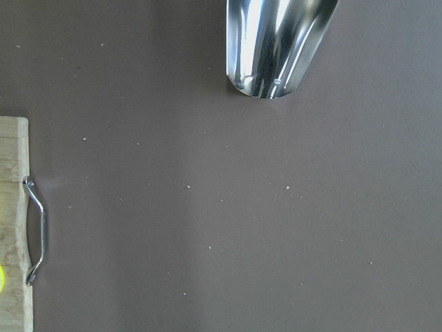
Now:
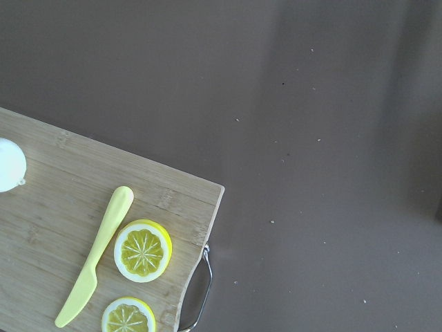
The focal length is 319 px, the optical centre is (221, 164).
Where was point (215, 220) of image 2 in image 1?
[31, 154]
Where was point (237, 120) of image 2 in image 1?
[18, 45]
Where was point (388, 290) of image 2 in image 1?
[205, 169]
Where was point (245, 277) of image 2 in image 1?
[77, 198]
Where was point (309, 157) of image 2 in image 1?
[99, 64]
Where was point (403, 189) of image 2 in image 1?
[192, 71]
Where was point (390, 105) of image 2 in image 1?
out of view
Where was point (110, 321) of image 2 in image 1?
out of view
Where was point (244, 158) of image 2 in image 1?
[37, 83]
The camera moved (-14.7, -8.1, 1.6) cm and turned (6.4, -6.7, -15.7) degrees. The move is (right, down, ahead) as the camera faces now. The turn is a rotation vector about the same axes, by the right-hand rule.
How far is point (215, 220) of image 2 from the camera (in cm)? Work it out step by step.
Same point in image 1: (31, 154)
Lens distortion: small
With the camera's turn undone = (31, 154) rotated by (-6.4, 6.7, 15.7) degrees = (83, 146)
Disparity in x = 83 - 215 = -132 px
Pixels from centre = 83 - 221 = -138 px
Depth = (focal length · move right - pixels from centre · move ahead) / disparity = (319 · (-14.7) - (-138) · 1.6) / (-132) = (-4689.3 - (-220.8)) / (-132) = -4468.5 / (-132) = 33.9 cm
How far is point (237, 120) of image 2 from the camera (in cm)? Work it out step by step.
Same point in image 1: (18, 45)
Lens distortion: small
With the camera's turn undone = (18, 45) rotated by (-6.4, 6.7, 15.7) degrees = (104, 49)
Disparity in x = 104 - 237 = -133 px
Pixels from centre = 104 - 221 = -117 px
Depth = (focal length · move right - pixels from centre · move ahead) / disparity = (319 · (-14.7) - (-117) · 1.6) / (-133) = (-4689.3 - (-187.2)) / (-133) = -4502.1 / (-133) = 33.9 cm
